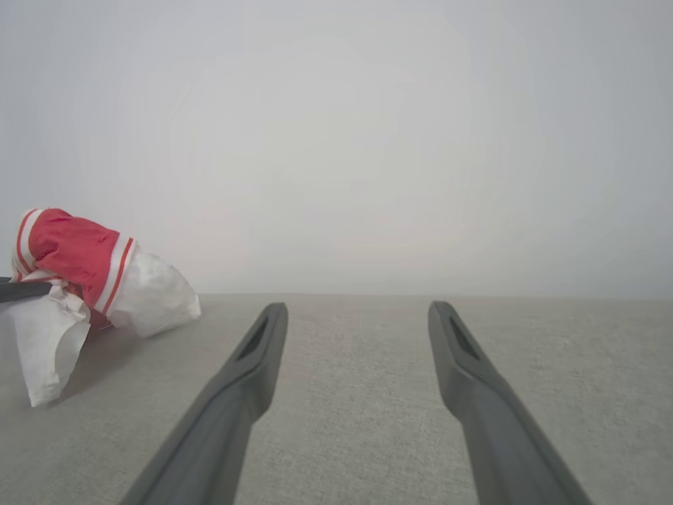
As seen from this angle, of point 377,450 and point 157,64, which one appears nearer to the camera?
point 377,450

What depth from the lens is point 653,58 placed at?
1.048ft

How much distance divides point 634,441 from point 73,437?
1.331 feet

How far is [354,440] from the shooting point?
0.730 ft

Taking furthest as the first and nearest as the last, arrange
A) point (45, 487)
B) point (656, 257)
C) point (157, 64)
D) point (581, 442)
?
point (157, 64)
point (656, 257)
point (45, 487)
point (581, 442)

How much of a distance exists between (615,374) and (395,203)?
327 millimetres

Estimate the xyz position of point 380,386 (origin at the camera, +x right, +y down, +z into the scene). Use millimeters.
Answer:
(33, 100, 259)

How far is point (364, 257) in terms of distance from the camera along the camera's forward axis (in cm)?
54.9

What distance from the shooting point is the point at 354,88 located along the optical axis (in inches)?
17.42

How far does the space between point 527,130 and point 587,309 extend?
217 mm

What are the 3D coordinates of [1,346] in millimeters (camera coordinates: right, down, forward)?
(-304, 85, 313)

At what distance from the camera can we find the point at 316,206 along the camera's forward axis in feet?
1.777

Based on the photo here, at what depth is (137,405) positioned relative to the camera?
30.9 cm

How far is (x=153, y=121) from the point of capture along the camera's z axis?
57.8 centimetres

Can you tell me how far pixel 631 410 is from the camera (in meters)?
0.194

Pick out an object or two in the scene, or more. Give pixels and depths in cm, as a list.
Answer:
- garment (73, 256): 33.9 cm

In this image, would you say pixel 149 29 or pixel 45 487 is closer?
pixel 45 487

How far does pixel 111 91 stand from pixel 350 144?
420 mm
